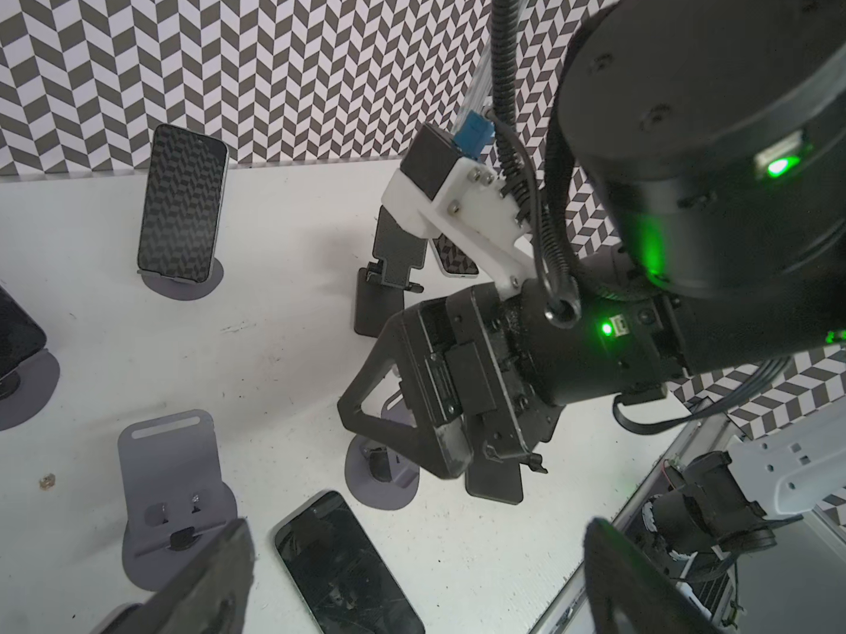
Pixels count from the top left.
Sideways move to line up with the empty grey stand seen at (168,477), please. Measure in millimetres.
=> 171 millimetres left.
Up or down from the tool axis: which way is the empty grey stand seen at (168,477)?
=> Down.
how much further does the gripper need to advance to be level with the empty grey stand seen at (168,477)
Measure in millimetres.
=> ~145 millimetres.
